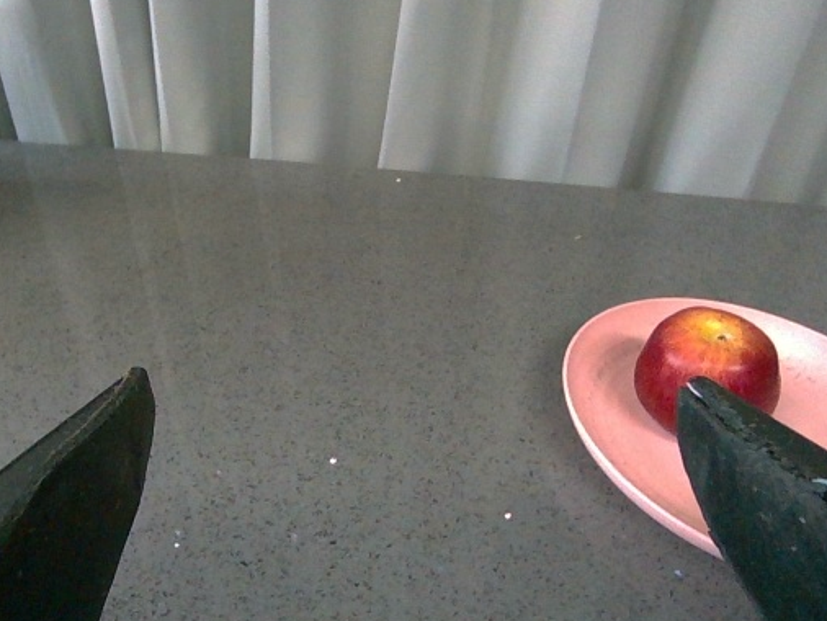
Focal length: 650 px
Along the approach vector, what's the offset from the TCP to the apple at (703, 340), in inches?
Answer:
Roughly 8.8 inches.
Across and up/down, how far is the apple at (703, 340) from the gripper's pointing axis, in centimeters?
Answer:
Move the gripper 19.7 centimeters right and 15.9 centimeters down.
